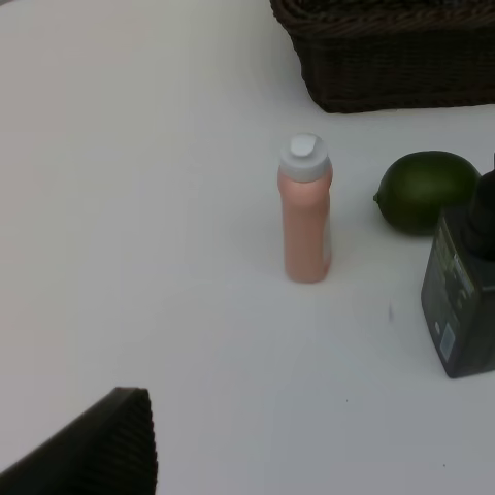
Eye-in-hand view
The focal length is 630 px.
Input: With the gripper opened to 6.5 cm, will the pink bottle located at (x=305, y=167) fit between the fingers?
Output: yes
